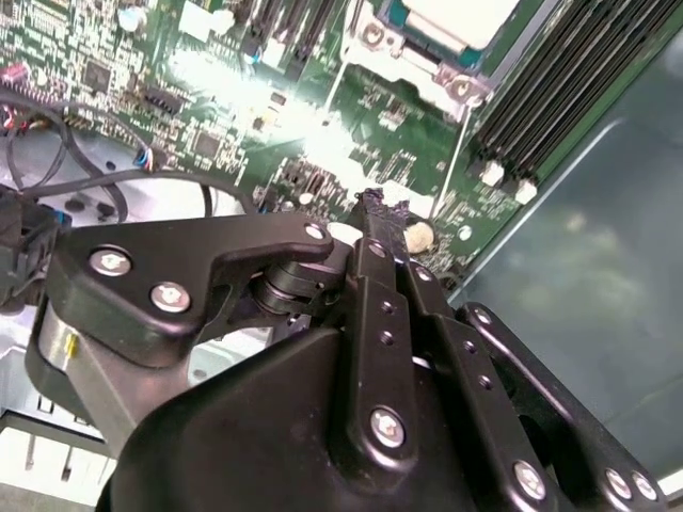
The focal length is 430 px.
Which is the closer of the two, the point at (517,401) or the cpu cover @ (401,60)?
The point at (517,401)
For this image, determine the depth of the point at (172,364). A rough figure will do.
71 mm
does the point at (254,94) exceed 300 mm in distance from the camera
No
